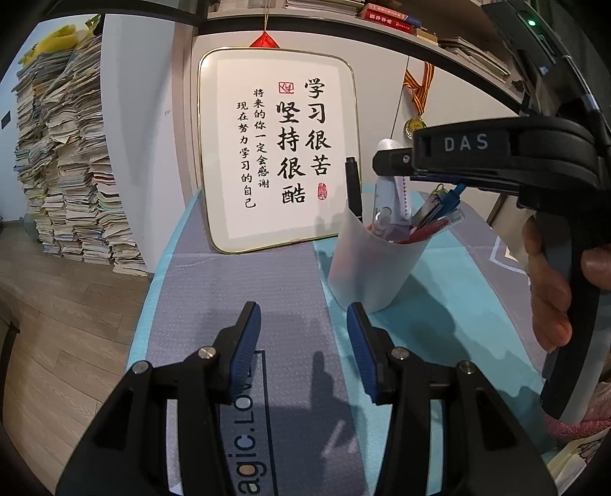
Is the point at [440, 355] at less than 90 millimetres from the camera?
no
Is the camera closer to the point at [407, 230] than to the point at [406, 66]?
yes
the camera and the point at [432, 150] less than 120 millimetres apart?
yes
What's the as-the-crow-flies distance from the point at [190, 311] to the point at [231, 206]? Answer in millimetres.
~117 millimetres
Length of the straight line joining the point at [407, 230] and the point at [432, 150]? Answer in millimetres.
~93 millimetres
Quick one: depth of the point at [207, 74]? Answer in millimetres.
~183 millimetres
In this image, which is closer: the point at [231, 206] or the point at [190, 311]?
the point at [190, 311]
